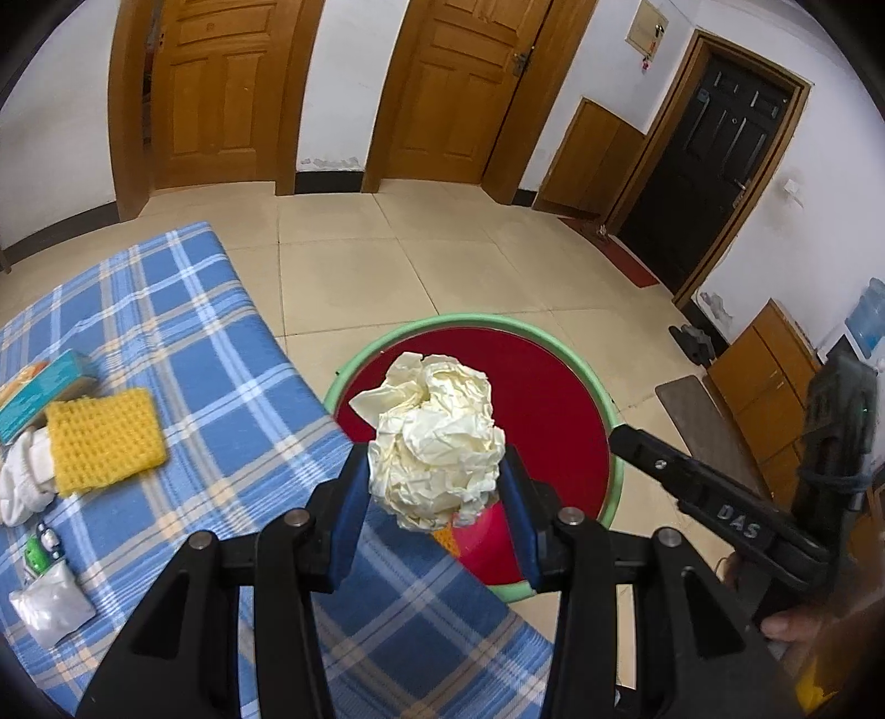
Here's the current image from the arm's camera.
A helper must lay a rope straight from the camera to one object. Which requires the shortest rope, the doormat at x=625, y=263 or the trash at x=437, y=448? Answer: the trash
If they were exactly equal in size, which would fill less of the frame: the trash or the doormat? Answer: the doormat
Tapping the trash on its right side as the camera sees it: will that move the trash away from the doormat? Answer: yes
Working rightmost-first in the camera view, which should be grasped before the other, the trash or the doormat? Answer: the doormat
